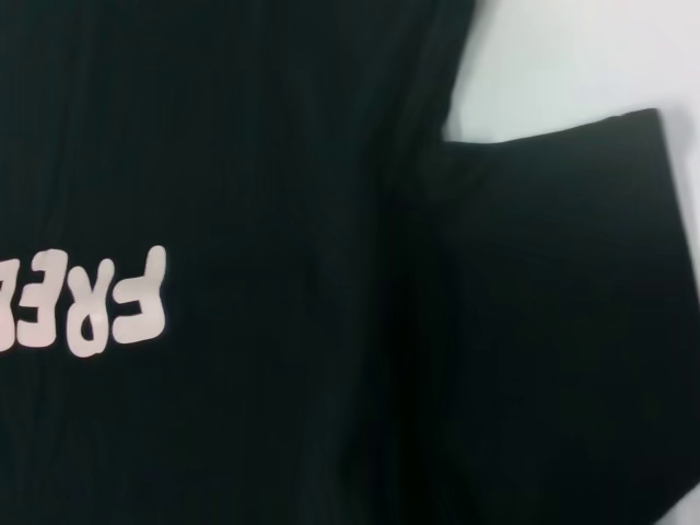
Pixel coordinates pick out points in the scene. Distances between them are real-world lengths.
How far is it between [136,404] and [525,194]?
0.668 feet

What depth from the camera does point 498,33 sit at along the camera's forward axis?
10.29 inches

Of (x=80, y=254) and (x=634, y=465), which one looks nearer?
(x=634, y=465)

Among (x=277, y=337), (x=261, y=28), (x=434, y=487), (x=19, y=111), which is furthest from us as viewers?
(x=19, y=111)

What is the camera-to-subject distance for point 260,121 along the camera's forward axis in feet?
1.036

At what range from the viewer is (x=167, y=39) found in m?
0.365

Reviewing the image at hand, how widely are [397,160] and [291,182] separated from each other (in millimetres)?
53

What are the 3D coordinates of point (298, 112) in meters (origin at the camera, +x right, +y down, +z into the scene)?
(-0.027, -0.070, 0.305)

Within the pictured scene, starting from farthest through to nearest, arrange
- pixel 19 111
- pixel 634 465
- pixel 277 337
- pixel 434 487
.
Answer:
pixel 19 111
pixel 277 337
pixel 434 487
pixel 634 465

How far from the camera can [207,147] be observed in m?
0.331

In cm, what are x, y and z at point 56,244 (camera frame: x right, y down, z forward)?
(-16.8, -1.1, 37.4)

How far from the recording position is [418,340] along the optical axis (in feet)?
0.818

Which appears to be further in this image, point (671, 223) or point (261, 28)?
point (261, 28)

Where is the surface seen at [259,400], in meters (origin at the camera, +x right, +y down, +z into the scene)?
(-0.041, 0.058, 0.280)

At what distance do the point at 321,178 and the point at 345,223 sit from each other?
2.6 cm

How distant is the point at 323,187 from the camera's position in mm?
288

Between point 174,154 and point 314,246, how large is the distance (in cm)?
10.7

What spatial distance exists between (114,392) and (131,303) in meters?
0.044

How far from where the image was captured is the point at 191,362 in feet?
0.997

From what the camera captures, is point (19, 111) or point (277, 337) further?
point (19, 111)

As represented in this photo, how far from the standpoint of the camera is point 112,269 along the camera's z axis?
345 millimetres

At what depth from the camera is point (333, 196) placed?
0.284m

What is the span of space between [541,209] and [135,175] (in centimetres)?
21.9
